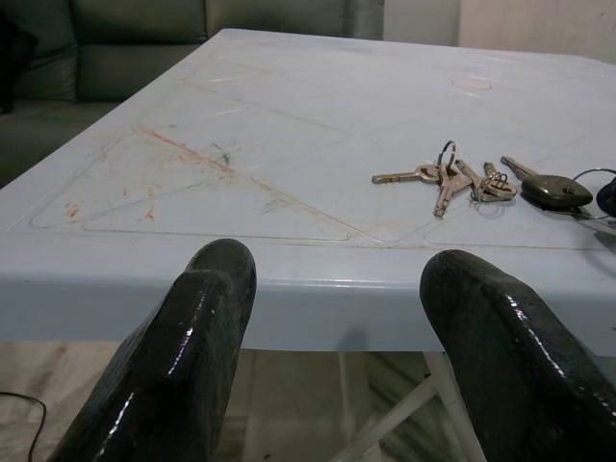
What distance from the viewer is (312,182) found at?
0.252 meters

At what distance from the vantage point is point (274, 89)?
1.461ft

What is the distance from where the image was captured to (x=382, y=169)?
0.892ft

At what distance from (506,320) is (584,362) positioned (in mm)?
12

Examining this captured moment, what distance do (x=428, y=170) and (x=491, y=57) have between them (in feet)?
1.959

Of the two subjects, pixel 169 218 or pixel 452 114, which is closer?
pixel 169 218

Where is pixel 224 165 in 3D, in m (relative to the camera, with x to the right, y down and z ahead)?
(-0.059, -0.045, 0.266)

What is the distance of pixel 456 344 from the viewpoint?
0.086 metres

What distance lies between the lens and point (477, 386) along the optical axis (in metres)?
0.077

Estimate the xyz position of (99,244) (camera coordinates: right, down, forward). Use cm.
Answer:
(-10.2, 0.6, 18.7)

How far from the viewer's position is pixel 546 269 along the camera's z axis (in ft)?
0.621

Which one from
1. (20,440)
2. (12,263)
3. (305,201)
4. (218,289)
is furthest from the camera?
(20,440)

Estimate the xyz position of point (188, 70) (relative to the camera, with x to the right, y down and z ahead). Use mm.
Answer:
(-158, -207, 500)

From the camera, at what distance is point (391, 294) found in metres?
0.175

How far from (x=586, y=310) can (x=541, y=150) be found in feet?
0.607

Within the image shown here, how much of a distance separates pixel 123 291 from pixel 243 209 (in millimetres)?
77

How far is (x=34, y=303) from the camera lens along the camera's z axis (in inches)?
6.86

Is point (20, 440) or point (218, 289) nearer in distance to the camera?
point (218, 289)

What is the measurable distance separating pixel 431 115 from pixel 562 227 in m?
0.205

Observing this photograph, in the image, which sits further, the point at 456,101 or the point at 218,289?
the point at 456,101

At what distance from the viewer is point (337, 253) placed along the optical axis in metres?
0.192

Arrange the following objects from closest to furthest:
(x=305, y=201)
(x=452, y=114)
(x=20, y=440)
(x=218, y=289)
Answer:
(x=218, y=289) < (x=305, y=201) < (x=452, y=114) < (x=20, y=440)

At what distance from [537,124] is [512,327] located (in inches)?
15.28
